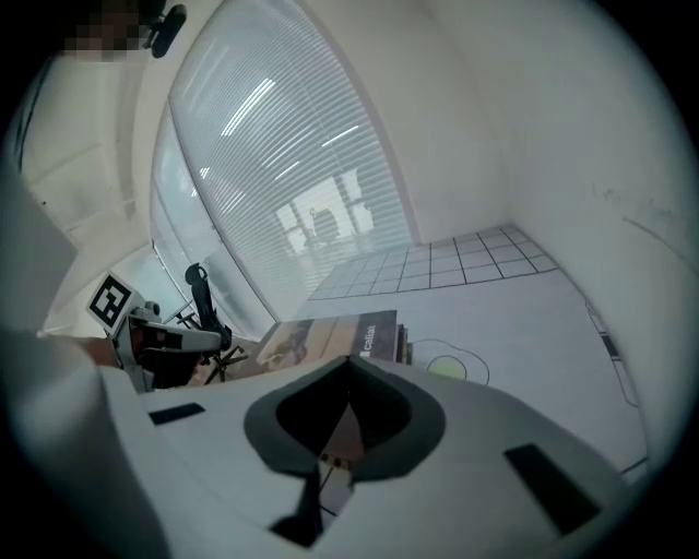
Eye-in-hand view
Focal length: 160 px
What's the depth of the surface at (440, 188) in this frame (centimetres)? About 37.2 centimetres
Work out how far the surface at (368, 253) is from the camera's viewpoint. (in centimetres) About 58.8 centimetres
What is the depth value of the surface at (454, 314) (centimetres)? About 22.3 centimetres
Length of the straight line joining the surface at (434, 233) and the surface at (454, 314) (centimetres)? About 29.8 centimetres
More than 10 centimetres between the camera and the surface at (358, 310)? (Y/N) Y
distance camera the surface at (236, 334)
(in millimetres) About 1975 millimetres
